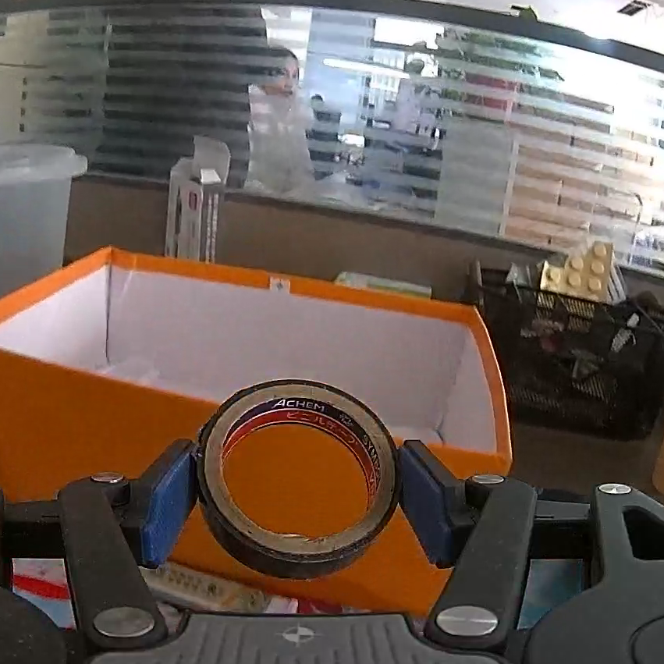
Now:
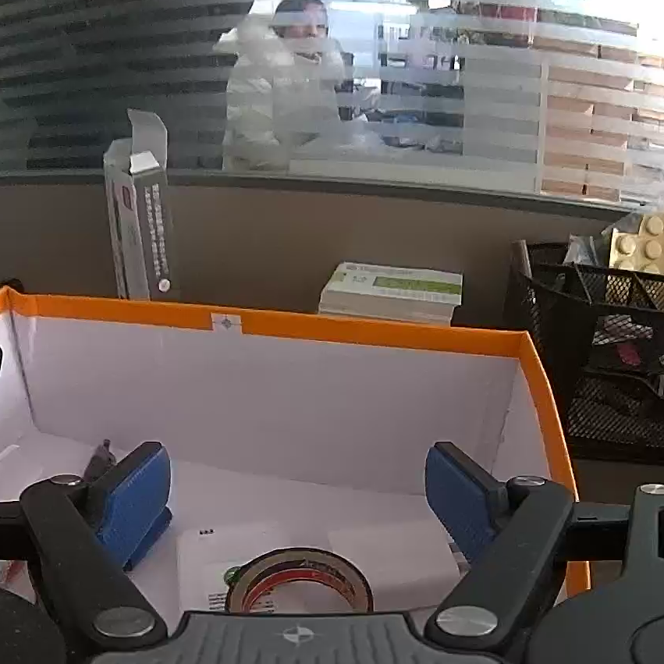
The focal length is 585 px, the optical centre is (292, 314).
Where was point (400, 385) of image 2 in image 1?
[390, 338]
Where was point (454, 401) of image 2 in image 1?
[424, 352]
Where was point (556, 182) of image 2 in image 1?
[506, 227]
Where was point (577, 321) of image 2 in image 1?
[511, 317]
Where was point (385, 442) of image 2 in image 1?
[375, 380]
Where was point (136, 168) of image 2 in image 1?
[204, 180]
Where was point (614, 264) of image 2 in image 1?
[543, 287]
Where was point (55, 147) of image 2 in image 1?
[122, 156]
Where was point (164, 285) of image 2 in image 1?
hidden
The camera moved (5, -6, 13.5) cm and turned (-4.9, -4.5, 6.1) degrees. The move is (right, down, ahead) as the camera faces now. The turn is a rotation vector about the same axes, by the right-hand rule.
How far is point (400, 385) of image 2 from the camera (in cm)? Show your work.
Match in image 1: (390, 338)
Lens distortion: small
With the camera's turn undone = (390, 338) rotated by (4.9, 4.5, -6.1) degrees = (437, 275)
Shift in y = 275 - 385 = -110 px
Pixels from centre = 275 - 314 = -39 px
Depth = (focal length * move down - pixels from centre * move ahead) / shift = (585 * (-6) - (-39) * 13.5) / (-110) = (-3510 - (-526.5)) / (-110) = -2983.5 / (-110) = 27.1 cm
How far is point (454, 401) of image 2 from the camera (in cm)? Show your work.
Match in image 1: (424, 352)
Lens distortion: small
With the camera's turn undone = (424, 352) rotated by (4.9, 4.5, -6.1) degrees = (474, 285)
Shift in y = 285 - 401 = -116 px
Pixels from centre = 285 - 314 = -29 px
Depth = (focal length * move down - pixels from centre * move ahead) / shift = (585 * (-6) - (-29) * 13.5) / (-116) = (-3510 - (-391.5)) / (-116) = -3118.5 / (-116) = 26.9 cm
